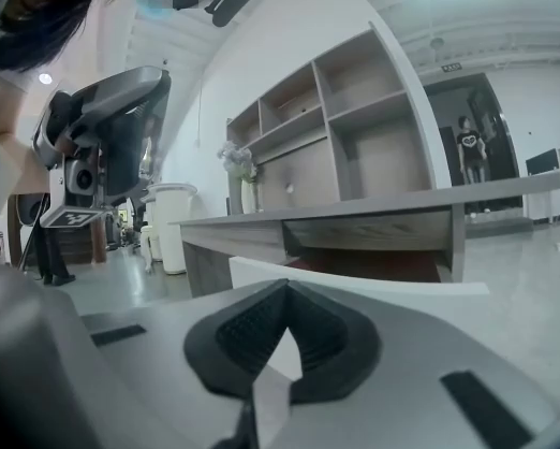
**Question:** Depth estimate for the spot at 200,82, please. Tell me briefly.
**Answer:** The camera is separated from the spot at 200,82 by 66.4 inches.

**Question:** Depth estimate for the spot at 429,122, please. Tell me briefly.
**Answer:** The camera is separated from the spot at 429,122 by 11.3 inches.

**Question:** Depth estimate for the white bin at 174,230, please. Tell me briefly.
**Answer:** The camera is separated from the white bin at 174,230 by 50.0 inches.

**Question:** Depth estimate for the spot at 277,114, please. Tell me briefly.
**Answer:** The camera is separated from the spot at 277,114 by 27.8 inches.

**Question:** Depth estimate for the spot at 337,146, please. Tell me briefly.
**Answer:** The camera is separated from the spot at 337,146 by 18.5 inches.

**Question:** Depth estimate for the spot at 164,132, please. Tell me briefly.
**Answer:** The camera is separated from the spot at 164,132 by 113.0 inches.

